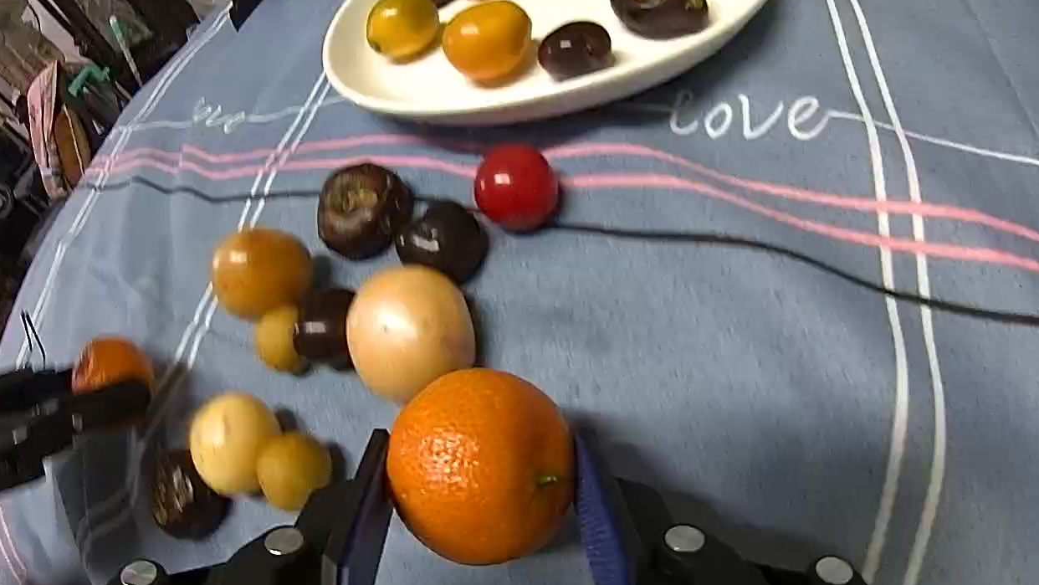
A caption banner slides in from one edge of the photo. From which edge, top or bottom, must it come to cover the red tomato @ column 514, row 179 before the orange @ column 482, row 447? Top
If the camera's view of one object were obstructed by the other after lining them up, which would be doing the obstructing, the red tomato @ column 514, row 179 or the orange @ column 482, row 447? The orange
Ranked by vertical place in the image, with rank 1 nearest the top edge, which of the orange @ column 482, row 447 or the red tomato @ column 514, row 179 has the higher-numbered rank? The orange
